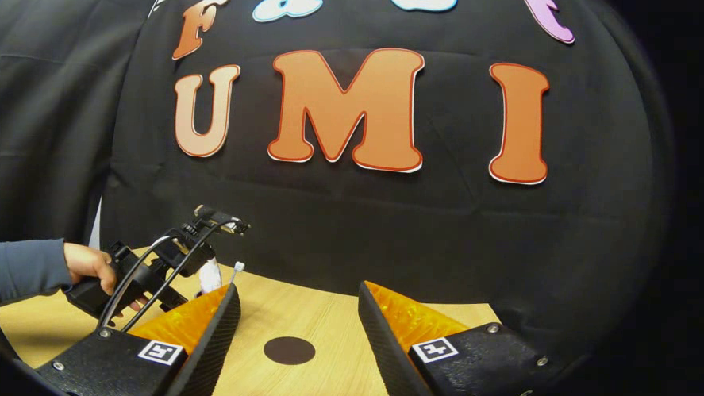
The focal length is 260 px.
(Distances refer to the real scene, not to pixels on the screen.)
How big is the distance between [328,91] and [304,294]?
1.854ft

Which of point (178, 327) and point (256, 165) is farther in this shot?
point (256, 165)

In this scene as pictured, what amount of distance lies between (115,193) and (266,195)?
26.54 inches

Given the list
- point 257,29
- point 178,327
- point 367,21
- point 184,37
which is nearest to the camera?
point 178,327

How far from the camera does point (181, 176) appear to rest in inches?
26.81

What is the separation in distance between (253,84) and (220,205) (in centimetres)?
39.9

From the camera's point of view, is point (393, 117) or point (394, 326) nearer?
point (394, 326)

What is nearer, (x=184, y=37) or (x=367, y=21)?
(x=367, y=21)

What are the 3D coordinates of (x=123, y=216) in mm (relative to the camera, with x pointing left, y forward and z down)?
(862, 681, 106)

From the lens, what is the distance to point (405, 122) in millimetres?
491

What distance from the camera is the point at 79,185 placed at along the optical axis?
0.50m

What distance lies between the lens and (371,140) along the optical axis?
518 mm

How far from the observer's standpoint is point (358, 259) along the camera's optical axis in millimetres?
598

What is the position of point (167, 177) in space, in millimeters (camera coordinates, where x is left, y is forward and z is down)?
(623, 699, -71)

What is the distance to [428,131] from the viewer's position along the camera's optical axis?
0.49 m

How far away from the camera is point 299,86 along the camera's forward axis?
528 mm

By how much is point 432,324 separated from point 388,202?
1.478 ft

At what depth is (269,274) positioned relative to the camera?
2.184 feet

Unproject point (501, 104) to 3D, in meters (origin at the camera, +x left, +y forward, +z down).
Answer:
(-0.328, 0.434, -0.206)

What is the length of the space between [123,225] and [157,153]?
37.6cm

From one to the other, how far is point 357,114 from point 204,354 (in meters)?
0.52

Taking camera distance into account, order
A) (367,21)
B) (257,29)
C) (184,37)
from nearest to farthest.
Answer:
(367,21), (257,29), (184,37)

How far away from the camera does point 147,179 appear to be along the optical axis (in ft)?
2.27
